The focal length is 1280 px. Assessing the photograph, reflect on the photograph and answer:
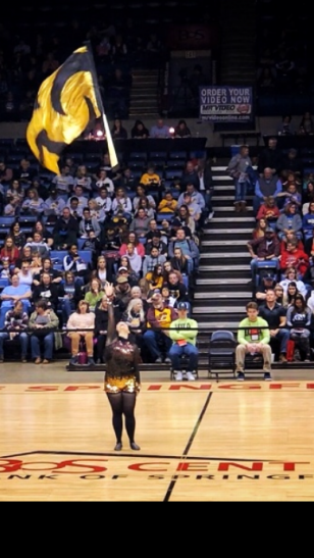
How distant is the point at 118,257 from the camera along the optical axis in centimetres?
2266

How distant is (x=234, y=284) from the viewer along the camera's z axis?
2350 cm

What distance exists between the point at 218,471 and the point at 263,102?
58.5 feet

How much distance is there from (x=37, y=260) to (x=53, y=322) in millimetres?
1784

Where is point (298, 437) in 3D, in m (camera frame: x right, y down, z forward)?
(1.58, 1.76, 14.40)

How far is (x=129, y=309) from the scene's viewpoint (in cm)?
2080

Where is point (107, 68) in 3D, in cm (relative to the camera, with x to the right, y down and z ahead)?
(-121, -515, 3124)

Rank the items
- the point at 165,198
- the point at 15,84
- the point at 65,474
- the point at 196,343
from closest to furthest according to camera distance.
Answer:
the point at 65,474
the point at 196,343
the point at 165,198
the point at 15,84

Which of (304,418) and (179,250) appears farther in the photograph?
(179,250)

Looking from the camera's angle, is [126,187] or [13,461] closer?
[13,461]

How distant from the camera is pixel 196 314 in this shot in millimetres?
22617

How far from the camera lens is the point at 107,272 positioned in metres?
22.5

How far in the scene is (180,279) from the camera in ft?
71.0

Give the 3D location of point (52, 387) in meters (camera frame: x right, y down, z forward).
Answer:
(-1.55, 1.61, 19.06)

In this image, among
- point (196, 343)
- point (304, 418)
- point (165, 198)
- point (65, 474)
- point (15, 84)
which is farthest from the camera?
point (15, 84)

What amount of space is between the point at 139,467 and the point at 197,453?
939 mm

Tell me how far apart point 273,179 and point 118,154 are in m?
4.05

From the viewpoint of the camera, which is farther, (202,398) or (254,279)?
(254,279)

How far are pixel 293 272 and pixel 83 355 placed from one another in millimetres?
3787

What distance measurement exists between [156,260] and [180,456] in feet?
30.6

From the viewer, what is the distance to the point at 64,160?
26944 millimetres

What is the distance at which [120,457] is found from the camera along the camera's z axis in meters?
13.4

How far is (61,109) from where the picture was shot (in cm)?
2256
